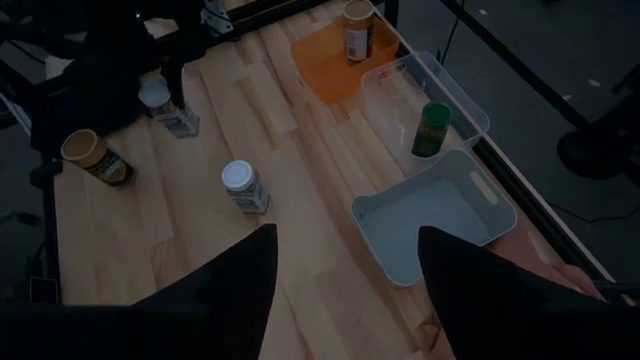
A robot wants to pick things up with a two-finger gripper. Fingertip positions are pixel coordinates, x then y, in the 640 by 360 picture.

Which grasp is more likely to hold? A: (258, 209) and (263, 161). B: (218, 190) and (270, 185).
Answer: B

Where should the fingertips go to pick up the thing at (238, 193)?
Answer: [[222, 189], [266, 176]]

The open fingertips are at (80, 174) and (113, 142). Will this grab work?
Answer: Yes

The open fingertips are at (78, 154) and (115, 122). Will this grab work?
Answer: No

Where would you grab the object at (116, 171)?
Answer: [[73, 172], [110, 137]]

